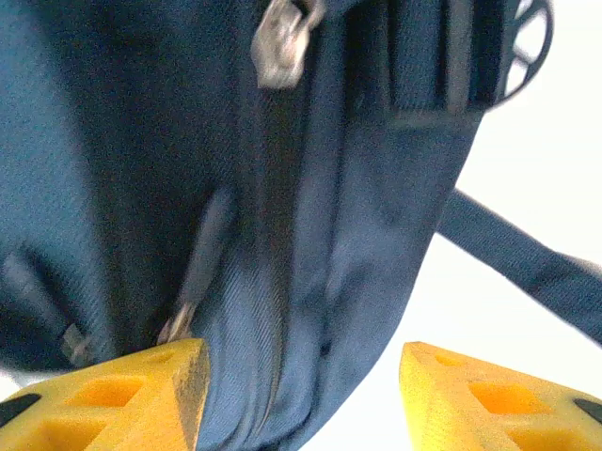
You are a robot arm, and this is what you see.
Operator: At what distance from the camera does pixel (155, 304) appear in millimetres? Number only.
Robot: 94
Operator: please estimate depth for pixel (47, 178)
In millimetres, please. Number only.
Robot: 72
Operator: Looking at this photo, what's the depth of pixel (598, 132) in millimetres? Number only.
Robot: 134
Operator: Which of these two is further from the camera: pixel (315, 247), pixel (73, 130)?
Robot: pixel (315, 247)
Operator: depth of pixel (407, 84)
In millimetres, please. Number only.
Robot: 100
Operator: camera to pixel (37, 194) distance pls
In millimetres, please. Number only.
Robot: 73
